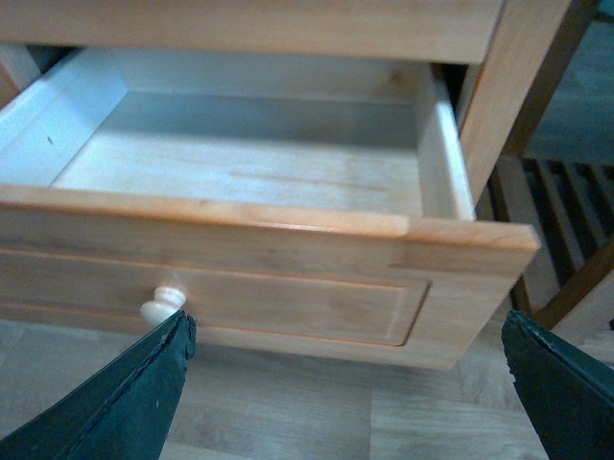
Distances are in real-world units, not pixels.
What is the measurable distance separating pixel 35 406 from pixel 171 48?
0.519 meters

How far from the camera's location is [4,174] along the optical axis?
11.66 inches

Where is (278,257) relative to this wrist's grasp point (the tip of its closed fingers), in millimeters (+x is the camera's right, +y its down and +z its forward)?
(-22, -11, 88)

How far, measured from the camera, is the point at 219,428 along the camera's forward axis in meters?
0.490

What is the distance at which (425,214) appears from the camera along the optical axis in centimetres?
30.7

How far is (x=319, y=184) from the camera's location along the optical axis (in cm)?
34.4

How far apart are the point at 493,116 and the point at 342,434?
407mm

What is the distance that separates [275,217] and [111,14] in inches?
8.17

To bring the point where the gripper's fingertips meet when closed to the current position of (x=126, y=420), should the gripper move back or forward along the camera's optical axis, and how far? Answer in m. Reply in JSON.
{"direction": "back", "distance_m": 0.031}

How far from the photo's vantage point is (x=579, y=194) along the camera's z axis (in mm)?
660

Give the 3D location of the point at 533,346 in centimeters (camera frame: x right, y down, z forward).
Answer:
(5.2, 2.6, 8.6)

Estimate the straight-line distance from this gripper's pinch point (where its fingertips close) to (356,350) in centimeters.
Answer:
16.8

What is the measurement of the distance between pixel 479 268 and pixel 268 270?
10.2 cm

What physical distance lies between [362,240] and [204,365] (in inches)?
17.71

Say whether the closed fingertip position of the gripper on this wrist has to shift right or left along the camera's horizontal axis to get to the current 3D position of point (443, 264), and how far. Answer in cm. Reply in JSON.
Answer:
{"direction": "right", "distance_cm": 5.5}

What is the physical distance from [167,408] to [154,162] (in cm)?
32.3

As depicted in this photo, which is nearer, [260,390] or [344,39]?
[344,39]

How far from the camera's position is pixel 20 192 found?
7.40 inches

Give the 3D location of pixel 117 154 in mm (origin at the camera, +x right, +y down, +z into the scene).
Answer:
(-187, -79, 374)

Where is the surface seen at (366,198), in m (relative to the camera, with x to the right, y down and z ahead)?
(0.050, -0.031, 0.331)

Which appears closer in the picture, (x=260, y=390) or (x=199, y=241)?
(x=199, y=241)

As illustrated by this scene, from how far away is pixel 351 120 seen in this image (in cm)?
40.3

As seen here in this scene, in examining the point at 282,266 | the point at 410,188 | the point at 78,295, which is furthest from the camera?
the point at 410,188

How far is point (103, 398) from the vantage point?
0.219 feet

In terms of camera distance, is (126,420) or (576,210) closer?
(126,420)

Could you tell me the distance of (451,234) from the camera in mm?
167

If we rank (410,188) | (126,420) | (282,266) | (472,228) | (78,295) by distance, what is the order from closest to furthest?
(126,420) → (472,228) → (282,266) → (78,295) → (410,188)
